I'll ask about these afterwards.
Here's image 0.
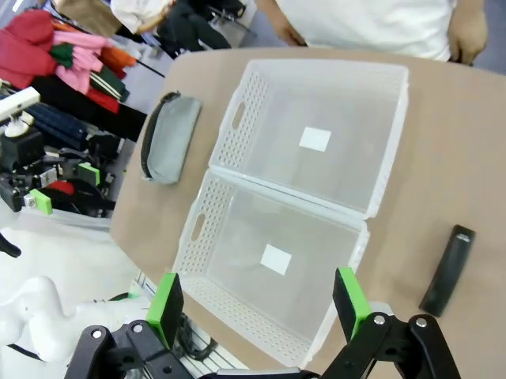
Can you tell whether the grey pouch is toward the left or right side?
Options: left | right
left
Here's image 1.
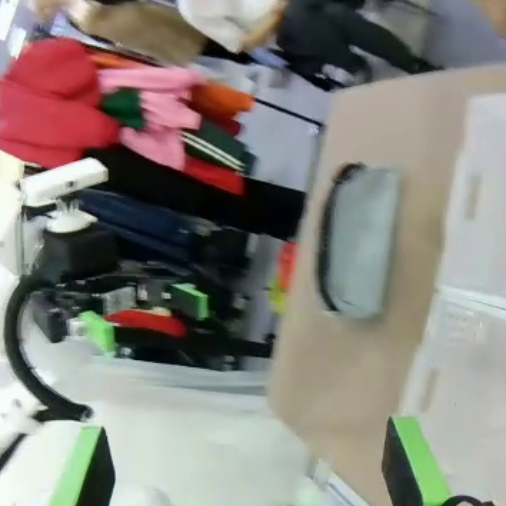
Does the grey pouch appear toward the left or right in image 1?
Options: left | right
right
